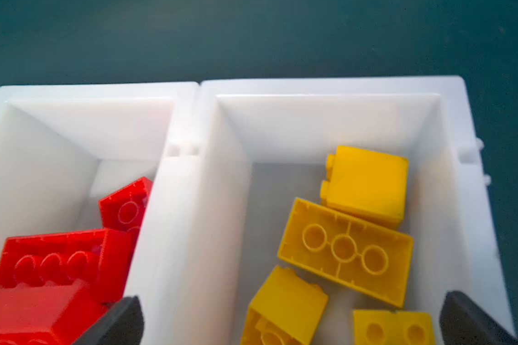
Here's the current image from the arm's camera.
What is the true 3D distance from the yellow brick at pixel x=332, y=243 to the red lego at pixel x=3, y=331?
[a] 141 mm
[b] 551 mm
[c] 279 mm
a
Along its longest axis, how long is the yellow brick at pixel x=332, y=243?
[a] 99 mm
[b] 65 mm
b
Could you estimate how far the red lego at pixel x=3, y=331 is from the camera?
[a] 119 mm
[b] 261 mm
a
